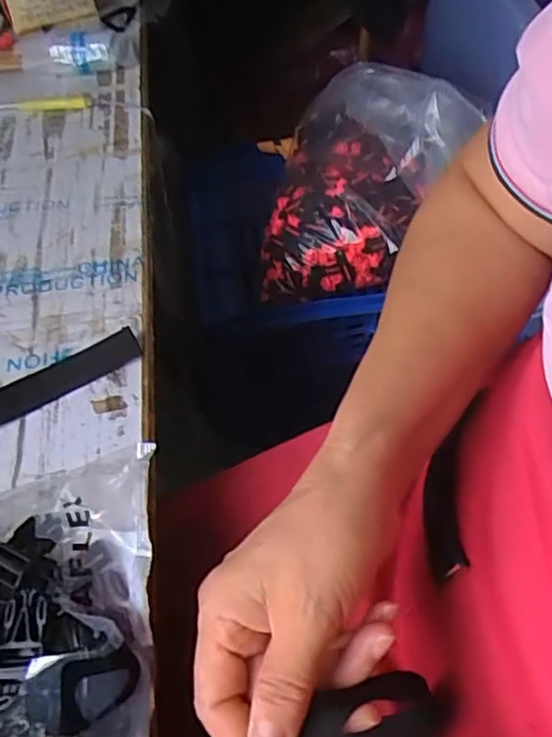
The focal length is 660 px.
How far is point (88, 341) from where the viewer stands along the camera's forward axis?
0.494 metres

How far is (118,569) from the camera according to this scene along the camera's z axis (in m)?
0.383

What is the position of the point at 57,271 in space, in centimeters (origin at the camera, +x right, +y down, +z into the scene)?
(-17.7, -7.8, 54.0)

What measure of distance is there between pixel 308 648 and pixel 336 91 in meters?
0.683

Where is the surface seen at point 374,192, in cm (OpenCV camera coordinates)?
(10.2, -18.2, 69.0)

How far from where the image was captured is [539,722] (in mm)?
274

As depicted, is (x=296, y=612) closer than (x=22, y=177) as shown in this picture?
Yes

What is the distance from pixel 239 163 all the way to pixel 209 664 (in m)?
0.722

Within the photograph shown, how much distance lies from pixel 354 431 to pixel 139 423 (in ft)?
0.666

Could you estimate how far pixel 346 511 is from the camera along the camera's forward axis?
270 mm

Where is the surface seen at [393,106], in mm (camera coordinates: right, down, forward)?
(116, -258, 660)

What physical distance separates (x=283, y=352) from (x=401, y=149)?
0.825 ft

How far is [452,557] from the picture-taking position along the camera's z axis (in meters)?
0.325

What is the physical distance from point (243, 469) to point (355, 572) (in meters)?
0.246

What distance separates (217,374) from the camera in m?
0.763

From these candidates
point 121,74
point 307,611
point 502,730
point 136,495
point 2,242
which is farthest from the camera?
point 121,74

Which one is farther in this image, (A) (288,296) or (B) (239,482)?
(A) (288,296)

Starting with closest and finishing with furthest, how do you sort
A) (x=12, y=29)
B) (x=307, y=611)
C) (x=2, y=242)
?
(x=307, y=611) < (x=2, y=242) < (x=12, y=29)

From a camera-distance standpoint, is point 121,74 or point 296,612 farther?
point 121,74

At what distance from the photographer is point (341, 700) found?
272 millimetres

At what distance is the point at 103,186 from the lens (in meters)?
0.599

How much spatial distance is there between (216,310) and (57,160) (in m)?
0.215

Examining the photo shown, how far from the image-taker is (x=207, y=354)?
2.421ft
